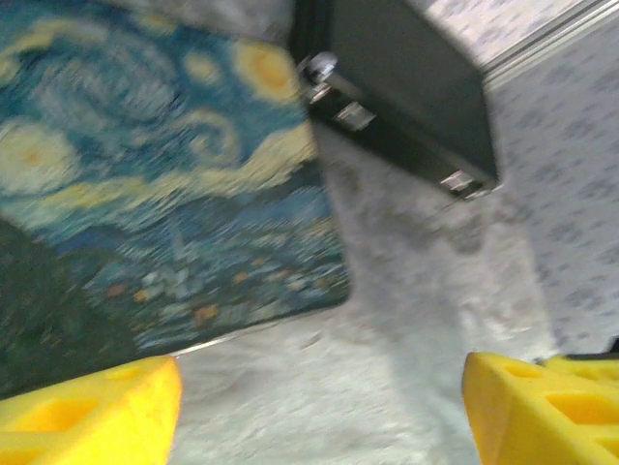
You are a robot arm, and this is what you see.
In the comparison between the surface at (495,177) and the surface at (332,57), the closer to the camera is the surface at (332,57).
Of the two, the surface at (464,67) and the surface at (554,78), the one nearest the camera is the surface at (464,67).
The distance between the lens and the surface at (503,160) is 30.2 in.
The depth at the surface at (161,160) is 7.2 in.
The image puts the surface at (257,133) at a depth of 8.8 in.
